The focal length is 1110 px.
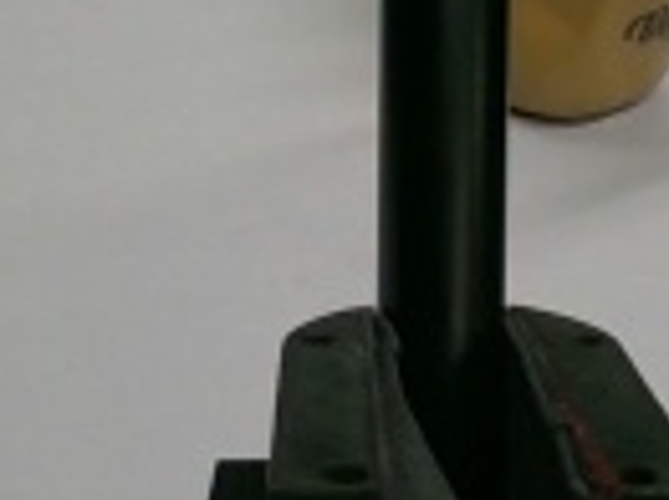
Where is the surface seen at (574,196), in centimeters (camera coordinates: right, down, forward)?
(6.6, -1.4, 31.1)

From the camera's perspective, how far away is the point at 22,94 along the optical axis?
298mm

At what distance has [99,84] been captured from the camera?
311mm

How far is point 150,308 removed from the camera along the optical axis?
23.8cm

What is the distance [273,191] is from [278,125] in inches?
1.33

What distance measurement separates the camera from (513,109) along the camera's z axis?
0.345 metres

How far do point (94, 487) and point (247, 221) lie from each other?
9.3 centimetres

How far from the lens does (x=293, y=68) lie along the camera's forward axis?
34.2cm

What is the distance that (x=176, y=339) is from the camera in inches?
9.10

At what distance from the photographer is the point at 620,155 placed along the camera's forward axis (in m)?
0.337

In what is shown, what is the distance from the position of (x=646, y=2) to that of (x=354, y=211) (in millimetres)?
110

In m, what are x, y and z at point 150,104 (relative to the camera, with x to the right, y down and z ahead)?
(-0.050, -0.039, 0.308)

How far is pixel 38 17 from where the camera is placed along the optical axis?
1.099ft

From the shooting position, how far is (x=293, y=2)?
38.0cm

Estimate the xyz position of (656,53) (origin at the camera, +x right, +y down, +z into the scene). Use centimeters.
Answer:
(9.7, -5.9, 34.3)
